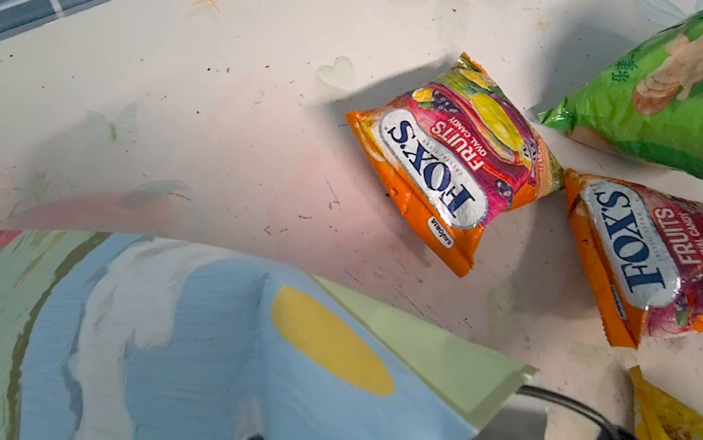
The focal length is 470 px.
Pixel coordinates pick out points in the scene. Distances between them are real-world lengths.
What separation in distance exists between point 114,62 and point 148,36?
37 millimetres

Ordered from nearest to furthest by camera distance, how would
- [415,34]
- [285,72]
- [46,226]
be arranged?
1. [46,226]
2. [285,72]
3. [415,34]

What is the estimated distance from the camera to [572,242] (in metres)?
0.415

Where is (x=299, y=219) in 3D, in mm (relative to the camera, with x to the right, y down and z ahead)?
(-44, 0, 366)

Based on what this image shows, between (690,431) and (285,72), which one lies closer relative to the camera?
(690,431)

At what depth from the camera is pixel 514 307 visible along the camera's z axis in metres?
0.386

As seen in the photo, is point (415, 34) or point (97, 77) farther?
point (415, 34)

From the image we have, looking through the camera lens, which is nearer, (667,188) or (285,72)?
(285,72)

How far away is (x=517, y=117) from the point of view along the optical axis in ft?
1.302

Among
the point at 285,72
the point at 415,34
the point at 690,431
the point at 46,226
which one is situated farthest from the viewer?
the point at 415,34

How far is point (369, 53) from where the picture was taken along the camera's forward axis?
0.429m

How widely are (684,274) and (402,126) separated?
0.197m

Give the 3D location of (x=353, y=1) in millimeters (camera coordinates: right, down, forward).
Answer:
(-1, -193, 443)

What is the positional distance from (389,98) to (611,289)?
0.208 meters

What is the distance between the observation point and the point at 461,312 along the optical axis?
0.375 m

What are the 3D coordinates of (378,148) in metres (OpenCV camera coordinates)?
(0.016, -0.048, 0.352)

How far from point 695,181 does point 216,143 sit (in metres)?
0.409

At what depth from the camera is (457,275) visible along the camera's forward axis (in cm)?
35.8

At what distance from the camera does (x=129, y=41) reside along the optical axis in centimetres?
37.7

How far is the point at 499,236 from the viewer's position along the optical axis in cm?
40.1

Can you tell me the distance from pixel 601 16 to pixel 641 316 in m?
0.297

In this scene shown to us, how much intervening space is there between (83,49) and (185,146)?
0.126m

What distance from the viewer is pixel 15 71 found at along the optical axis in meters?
0.346
